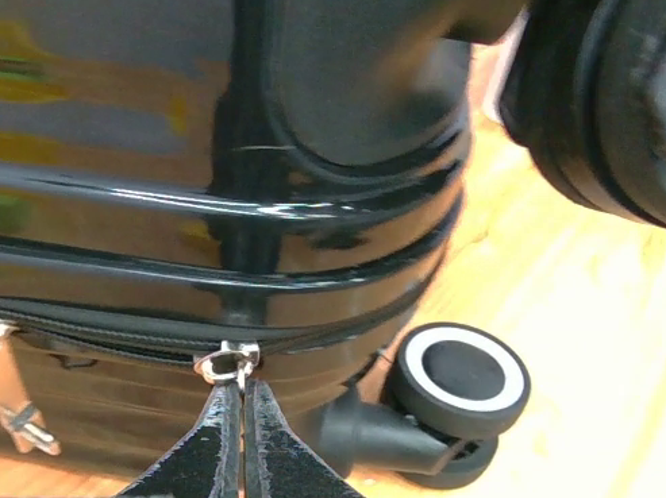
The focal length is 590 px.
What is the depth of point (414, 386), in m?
0.223
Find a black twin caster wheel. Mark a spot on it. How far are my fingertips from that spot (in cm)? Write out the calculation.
Where the fingertips would meet: pixel (245, 394), depth: about 14.9 cm
Black twin caster wheel: pixel (457, 388), depth: about 22.3 cm
Forward = object depth - fingertip depth = 22.3 - 14.9 = 7.4 cm
Right of the fingertips: about 8.0 cm
Down from the fingertips: about 0.6 cm
Distance = sqrt(forward^2 + right^2 + down^2) = sqrt(7.4^2 + 8.0^2 + 0.6^2) = 10.9 cm
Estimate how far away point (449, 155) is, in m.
0.121
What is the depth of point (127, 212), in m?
0.116
